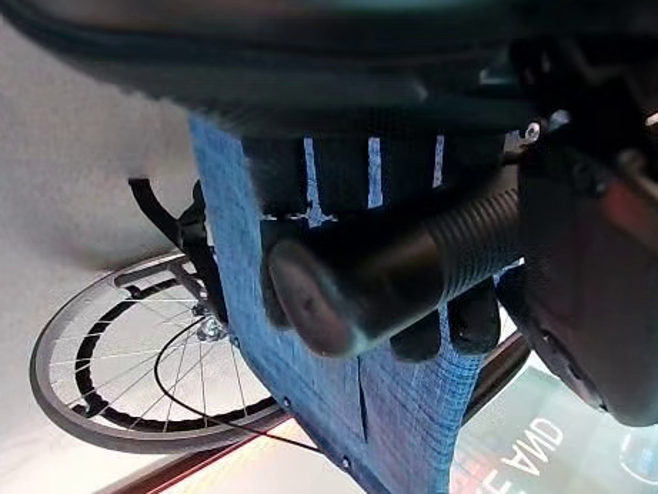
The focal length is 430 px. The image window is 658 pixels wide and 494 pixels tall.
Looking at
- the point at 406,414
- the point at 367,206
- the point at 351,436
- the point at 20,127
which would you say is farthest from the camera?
the point at 20,127

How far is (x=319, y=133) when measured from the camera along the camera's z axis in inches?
3.37

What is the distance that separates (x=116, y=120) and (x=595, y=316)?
79.4 cm

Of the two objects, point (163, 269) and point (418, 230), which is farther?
point (163, 269)

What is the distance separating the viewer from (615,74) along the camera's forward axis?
0.052 meters

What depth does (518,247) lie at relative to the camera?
91mm

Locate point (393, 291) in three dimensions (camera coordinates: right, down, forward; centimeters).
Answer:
(1.4, 0.9, 9.0)

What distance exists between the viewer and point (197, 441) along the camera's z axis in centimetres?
65.7

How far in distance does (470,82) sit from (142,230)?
85.0cm

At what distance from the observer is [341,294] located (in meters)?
0.087

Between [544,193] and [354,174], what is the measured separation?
5.2 centimetres

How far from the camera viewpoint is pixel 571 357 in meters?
0.080

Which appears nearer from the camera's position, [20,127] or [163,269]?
[20,127]

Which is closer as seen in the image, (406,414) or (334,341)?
(334,341)

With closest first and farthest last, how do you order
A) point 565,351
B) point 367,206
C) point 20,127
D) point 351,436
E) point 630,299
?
point 630,299 → point 565,351 → point 367,206 → point 351,436 → point 20,127

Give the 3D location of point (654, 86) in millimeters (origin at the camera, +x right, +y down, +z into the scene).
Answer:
(40, -20, 50)

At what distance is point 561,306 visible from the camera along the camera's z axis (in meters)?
0.076

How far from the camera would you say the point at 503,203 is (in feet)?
0.307

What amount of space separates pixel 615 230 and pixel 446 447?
18.3 centimetres

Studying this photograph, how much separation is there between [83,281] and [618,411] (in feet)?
2.893

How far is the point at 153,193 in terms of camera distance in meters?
0.821

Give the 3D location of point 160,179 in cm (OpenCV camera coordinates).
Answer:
(-28.9, -11.6, 81.9)
